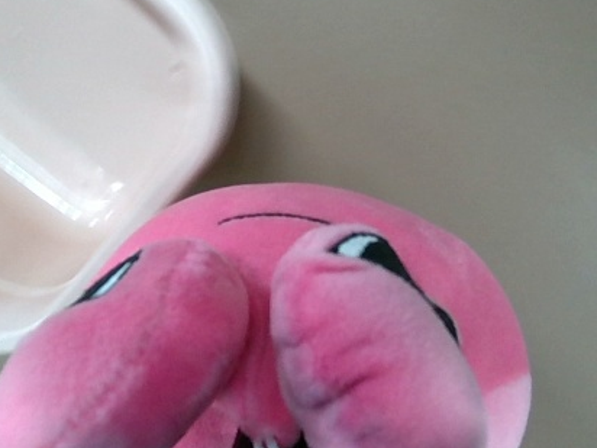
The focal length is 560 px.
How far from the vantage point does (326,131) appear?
0.410 m

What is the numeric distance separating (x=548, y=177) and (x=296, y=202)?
1.024 ft

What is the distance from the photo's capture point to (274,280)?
12.1 cm

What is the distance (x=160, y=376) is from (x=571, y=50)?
0.382 metres

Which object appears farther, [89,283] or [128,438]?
[89,283]

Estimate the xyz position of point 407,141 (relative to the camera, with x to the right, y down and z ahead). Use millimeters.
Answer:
(80, -60, 408)

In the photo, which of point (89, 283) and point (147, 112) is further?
point (147, 112)

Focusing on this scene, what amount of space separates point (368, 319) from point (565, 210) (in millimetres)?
361

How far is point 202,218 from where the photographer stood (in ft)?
0.516

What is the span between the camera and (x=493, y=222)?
1.382ft

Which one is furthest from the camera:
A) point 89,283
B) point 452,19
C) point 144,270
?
point 452,19

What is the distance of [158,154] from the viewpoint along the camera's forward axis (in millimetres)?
419

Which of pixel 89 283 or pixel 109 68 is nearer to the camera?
pixel 89 283

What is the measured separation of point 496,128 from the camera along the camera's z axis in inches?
15.78

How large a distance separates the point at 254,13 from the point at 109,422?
13.50 inches

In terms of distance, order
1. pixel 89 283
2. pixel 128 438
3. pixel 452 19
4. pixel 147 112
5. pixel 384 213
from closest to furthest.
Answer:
pixel 128 438 → pixel 384 213 → pixel 89 283 → pixel 452 19 → pixel 147 112

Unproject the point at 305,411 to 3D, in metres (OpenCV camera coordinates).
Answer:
(0.001, 0.036, 0.107)

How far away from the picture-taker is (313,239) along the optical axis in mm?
125

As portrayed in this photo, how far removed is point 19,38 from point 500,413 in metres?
0.405

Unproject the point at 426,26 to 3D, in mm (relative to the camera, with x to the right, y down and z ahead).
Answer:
(88, -136, 384)

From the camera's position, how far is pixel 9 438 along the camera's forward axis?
0.094 meters

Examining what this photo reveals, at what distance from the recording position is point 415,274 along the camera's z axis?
0.476ft
